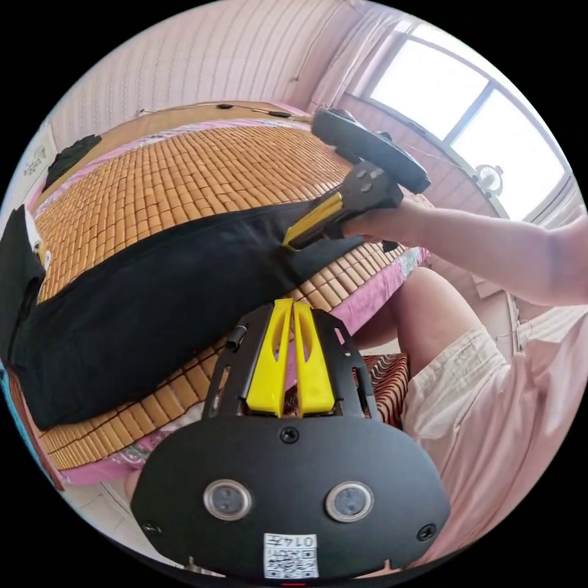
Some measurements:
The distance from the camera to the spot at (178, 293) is 19.6 centimetres.
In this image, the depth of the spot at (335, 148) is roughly 64.4 centimetres.
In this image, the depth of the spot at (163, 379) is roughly 16.4 centimetres.
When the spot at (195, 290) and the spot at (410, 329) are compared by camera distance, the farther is the spot at (410, 329).
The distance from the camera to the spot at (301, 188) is 40.5 centimetres.
